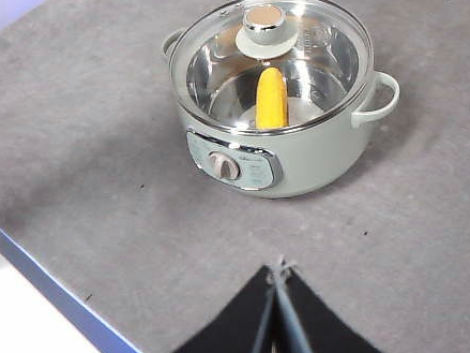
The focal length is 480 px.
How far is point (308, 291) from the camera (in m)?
0.114
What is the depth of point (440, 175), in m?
0.604
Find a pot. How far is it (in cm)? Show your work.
Pixel: (284, 158)
Edges: (187, 144), (371, 40)
Apparent size = √((371 - 187)² + (144 - 40)²) = 211 px
Real size ≈ 24.3 cm
Depth = focal length · real size / apparent size = 480 · 24.3 / 211 = 55.3 cm
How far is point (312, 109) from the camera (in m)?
0.644
